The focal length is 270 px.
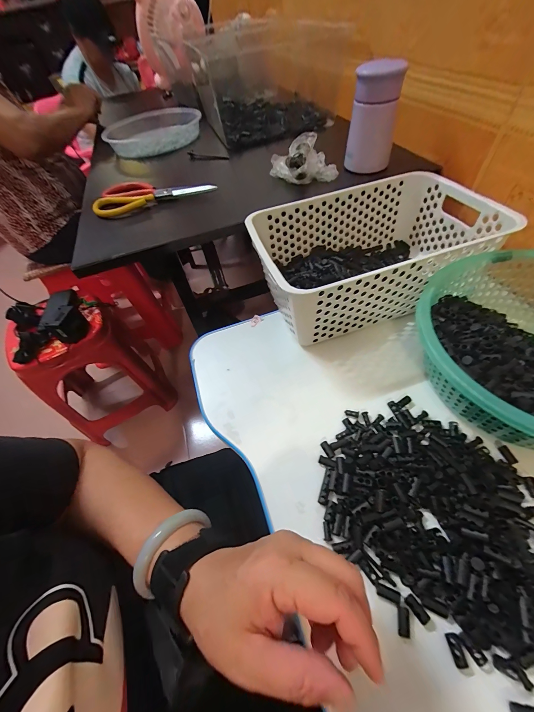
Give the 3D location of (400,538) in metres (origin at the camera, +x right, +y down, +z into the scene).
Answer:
(0.115, 0.158, 0.236)

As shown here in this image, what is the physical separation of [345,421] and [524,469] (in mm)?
173

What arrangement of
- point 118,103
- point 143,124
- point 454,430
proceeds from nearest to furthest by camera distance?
point 454,430 → point 143,124 → point 118,103

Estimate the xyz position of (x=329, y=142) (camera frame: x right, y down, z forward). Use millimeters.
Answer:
(151, -519, 663)

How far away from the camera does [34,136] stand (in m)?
0.653

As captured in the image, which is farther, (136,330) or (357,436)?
(136,330)

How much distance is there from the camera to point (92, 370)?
1199mm

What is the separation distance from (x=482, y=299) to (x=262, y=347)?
303mm

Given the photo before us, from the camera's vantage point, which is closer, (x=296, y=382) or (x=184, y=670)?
(x=184, y=670)

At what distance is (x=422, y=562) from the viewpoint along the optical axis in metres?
0.229

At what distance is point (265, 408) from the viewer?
34.1 centimetres

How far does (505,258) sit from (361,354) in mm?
202

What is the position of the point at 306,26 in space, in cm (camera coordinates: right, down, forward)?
(10.4, -87.6, 72.6)

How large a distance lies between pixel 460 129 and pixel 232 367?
511 millimetres

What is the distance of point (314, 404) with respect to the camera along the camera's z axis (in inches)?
13.11

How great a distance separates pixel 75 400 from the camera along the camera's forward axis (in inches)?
44.50

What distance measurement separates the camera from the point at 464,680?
0.196 m

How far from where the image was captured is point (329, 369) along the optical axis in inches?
14.29

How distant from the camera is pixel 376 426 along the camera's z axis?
1.002ft

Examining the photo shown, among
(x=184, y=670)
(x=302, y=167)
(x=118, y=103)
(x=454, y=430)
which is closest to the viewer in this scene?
(x=184, y=670)

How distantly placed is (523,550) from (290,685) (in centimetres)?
20.9

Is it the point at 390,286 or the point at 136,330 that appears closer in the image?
the point at 390,286

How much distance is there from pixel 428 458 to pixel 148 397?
94.3 cm
